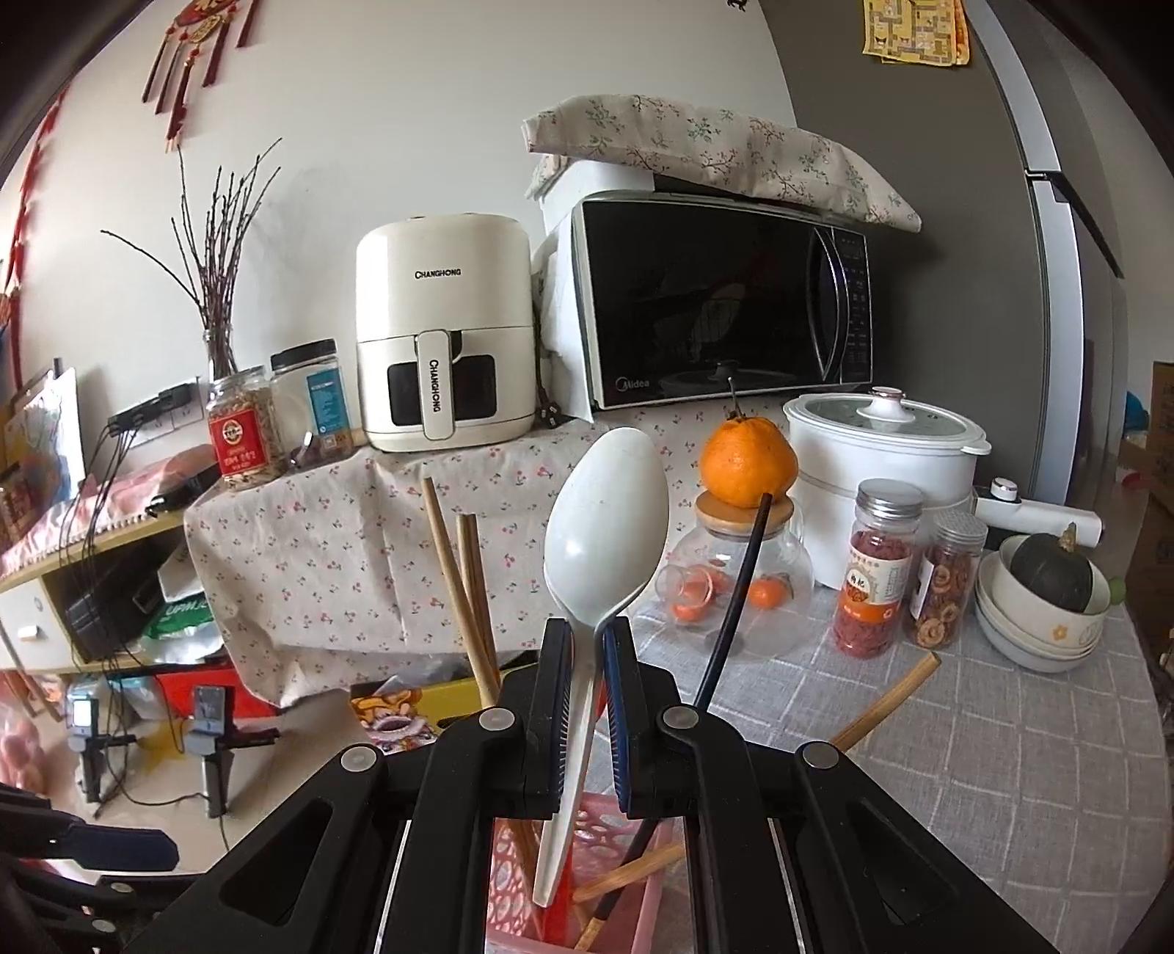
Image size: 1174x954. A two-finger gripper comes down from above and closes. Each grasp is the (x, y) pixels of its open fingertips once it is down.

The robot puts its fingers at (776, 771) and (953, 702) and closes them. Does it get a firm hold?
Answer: Yes

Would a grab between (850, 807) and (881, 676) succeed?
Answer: Yes

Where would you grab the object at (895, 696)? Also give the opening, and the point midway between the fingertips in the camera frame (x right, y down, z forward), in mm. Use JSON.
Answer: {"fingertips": [[856, 707], [898, 765]], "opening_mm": 30, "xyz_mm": [99, 75, 119]}

